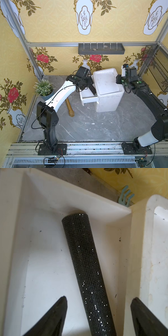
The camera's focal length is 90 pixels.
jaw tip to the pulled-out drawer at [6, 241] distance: 4 in
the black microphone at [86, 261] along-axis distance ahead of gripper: 2 in
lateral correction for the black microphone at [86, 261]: left
